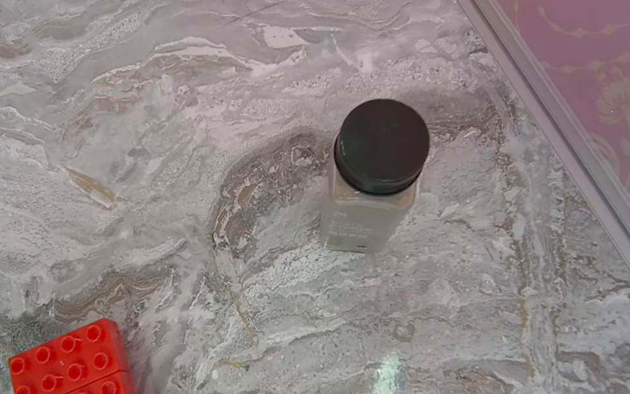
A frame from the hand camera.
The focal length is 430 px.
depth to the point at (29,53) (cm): 35.3
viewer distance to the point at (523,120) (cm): 35.8
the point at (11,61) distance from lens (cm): 34.9
